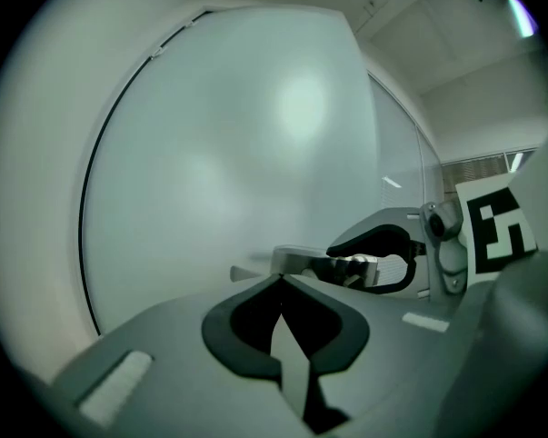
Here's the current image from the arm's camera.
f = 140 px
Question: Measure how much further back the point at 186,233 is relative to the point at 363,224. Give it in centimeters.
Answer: 22.5 cm.

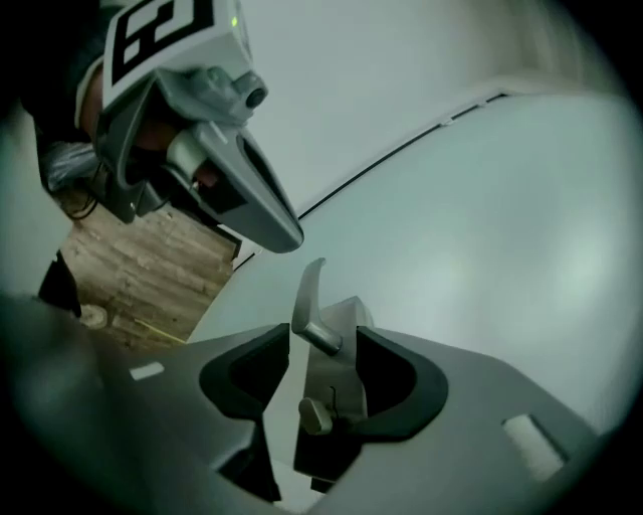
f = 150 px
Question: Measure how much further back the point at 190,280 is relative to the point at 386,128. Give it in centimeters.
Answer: 19.6 cm.

